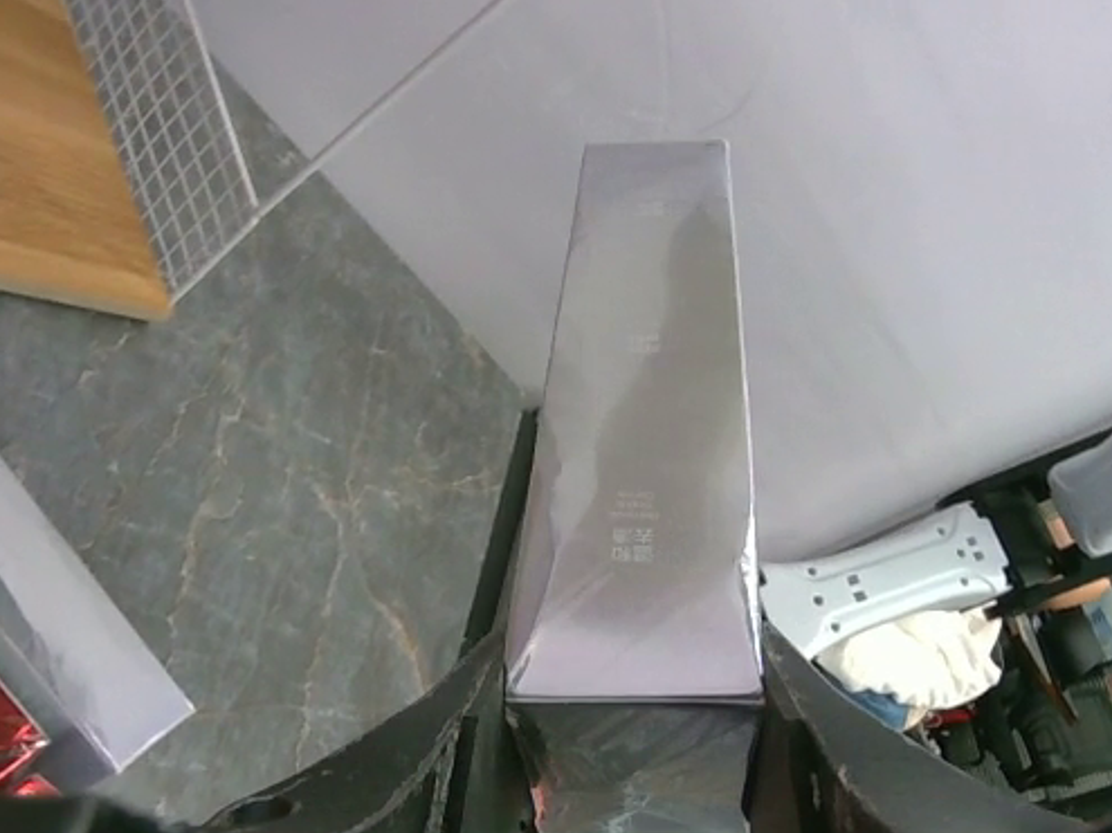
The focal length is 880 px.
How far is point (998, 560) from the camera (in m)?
0.559
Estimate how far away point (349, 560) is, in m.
0.457
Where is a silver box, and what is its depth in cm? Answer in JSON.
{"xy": [636, 580], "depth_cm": 12.7}
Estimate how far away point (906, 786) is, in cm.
8.0
